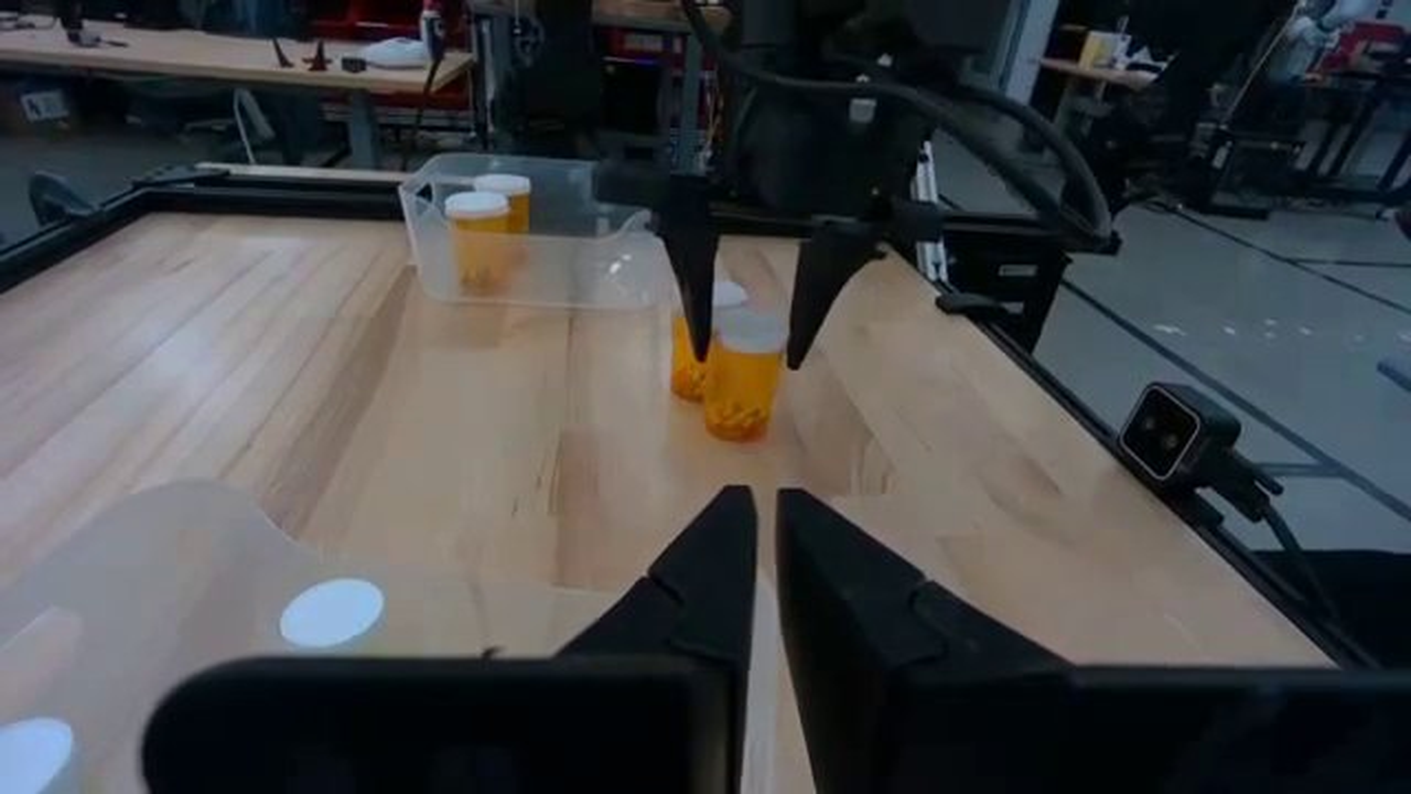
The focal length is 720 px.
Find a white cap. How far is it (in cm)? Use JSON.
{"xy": [331, 616], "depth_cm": 20.3}
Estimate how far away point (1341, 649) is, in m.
0.314
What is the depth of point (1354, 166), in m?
3.681
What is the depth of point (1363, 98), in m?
3.521
